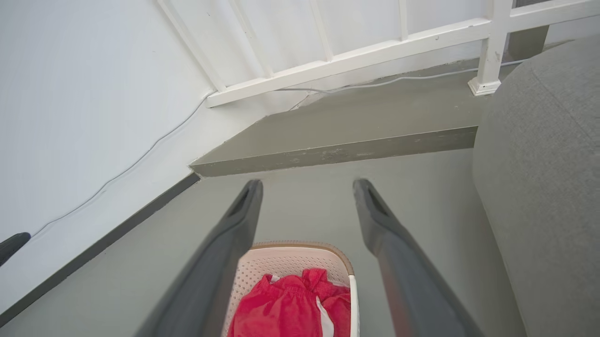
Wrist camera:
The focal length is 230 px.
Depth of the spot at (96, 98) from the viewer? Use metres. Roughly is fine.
0.64 m

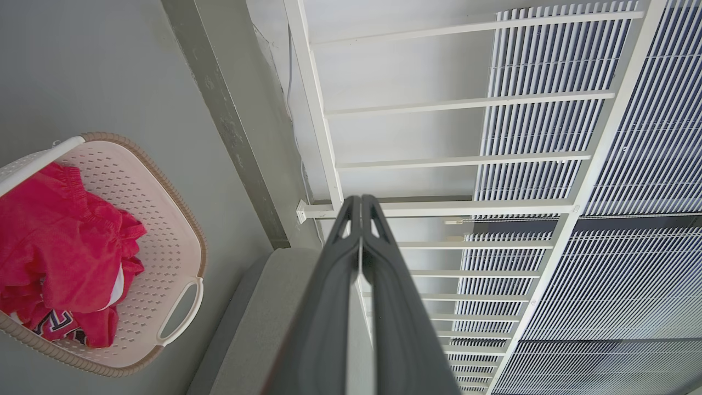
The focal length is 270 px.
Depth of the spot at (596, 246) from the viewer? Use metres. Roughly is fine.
1.03 m

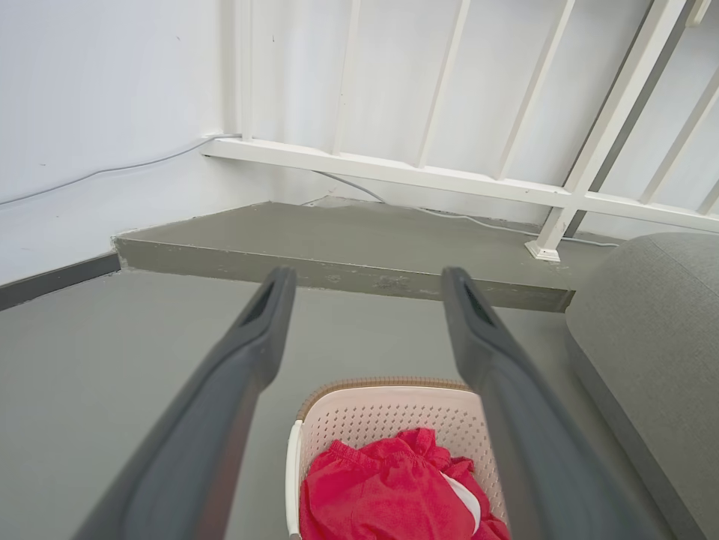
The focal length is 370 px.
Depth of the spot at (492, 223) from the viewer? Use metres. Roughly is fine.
1.06 m

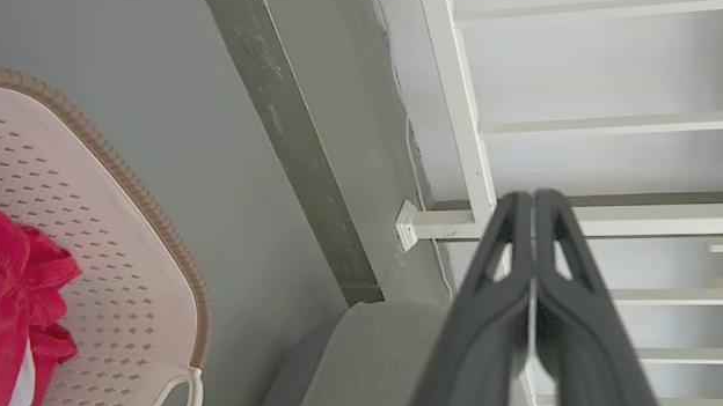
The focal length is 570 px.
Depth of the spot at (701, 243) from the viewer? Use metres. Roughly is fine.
1.02 m

